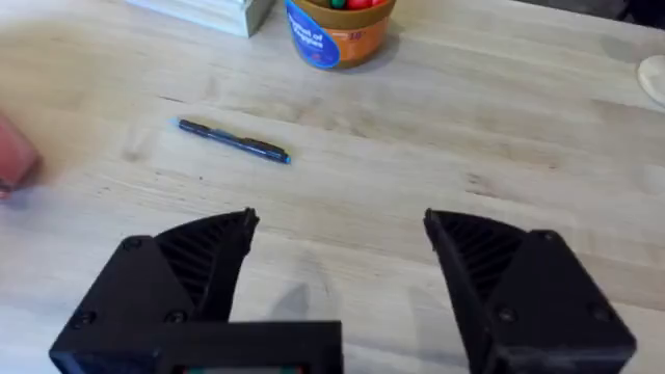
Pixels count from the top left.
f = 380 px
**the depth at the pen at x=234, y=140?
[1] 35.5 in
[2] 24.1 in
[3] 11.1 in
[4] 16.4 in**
[4] 16.4 in

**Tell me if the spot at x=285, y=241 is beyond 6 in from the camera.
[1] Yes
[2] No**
[1] Yes

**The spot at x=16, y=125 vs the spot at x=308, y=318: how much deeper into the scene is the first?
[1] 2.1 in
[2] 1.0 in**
[1] 2.1 in

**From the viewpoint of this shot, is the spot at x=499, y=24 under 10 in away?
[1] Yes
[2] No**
[2] No

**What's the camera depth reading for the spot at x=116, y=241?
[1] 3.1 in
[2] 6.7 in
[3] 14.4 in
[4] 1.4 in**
[3] 14.4 in

